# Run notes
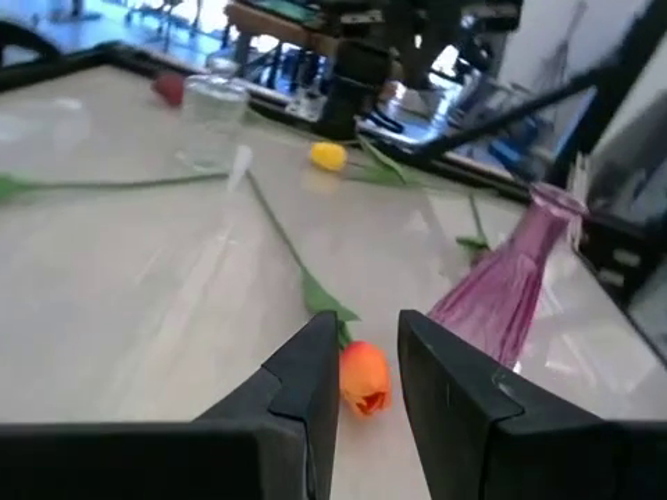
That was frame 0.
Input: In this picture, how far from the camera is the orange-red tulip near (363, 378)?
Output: 255 mm
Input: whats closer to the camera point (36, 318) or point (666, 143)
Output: Point (36, 318)
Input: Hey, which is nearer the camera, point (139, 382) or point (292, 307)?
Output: Point (139, 382)
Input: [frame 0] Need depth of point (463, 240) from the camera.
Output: 546 mm
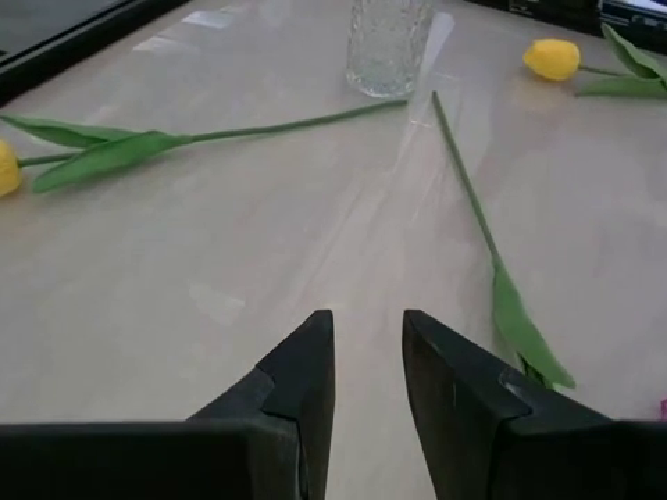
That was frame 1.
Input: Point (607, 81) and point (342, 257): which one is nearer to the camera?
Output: Point (342, 257)
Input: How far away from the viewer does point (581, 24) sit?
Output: 515 mm
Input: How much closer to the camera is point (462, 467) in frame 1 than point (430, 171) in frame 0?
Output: 681 mm
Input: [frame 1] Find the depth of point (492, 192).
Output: 322 mm
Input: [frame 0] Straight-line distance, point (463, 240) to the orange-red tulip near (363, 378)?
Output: 334 mm
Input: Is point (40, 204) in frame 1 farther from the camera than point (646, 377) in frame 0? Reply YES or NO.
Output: NO
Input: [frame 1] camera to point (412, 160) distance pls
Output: 336 mm
